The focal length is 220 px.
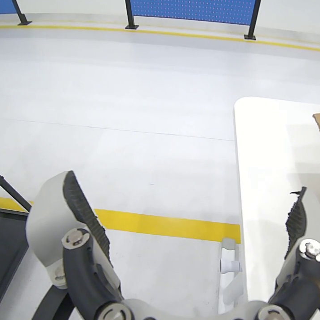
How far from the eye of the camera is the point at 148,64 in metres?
2.03

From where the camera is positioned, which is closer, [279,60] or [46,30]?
[279,60]

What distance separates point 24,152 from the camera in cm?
137.3

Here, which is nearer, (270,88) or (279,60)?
(270,88)

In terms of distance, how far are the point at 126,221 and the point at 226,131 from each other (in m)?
0.85

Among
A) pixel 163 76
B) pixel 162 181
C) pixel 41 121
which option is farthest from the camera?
pixel 163 76

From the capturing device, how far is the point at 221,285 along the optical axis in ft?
2.64

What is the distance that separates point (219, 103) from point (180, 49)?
0.95m

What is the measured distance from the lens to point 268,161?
34.2 centimetres

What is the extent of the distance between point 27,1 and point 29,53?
96.5cm

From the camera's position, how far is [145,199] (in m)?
1.10

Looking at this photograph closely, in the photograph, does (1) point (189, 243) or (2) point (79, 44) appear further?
(2) point (79, 44)

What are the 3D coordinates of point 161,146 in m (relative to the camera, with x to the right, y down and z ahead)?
(0.009, -0.082, 1.343)

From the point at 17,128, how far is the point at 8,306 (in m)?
1.08

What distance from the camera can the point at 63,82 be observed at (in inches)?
73.29

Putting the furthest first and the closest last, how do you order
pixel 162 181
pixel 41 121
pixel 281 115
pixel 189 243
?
pixel 41 121
pixel 162 181
pixel 189 243
pixel 281 115

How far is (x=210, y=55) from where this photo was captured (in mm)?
2123

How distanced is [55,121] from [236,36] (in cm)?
214.0

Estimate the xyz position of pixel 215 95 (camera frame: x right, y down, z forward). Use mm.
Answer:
(433, -505, 1683)

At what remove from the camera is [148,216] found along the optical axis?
1.04 meters

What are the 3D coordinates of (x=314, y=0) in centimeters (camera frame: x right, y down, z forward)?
(156.8, -166.4, 204.3)

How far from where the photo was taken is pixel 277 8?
2.18m

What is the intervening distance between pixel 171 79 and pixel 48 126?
994mm
